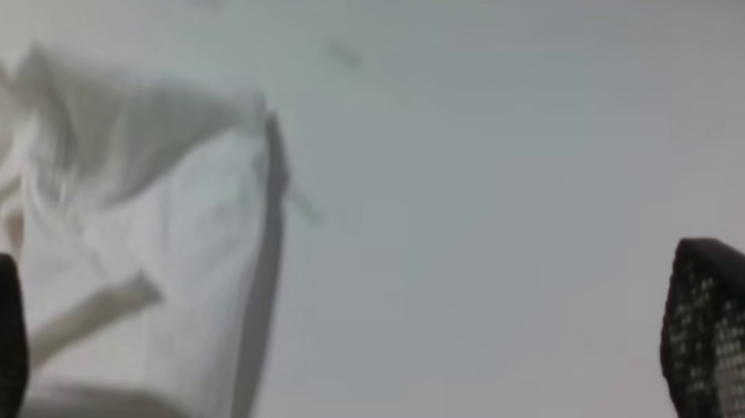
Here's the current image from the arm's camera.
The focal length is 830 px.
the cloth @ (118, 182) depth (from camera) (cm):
50.4
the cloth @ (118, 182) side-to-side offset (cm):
12.1 to the left
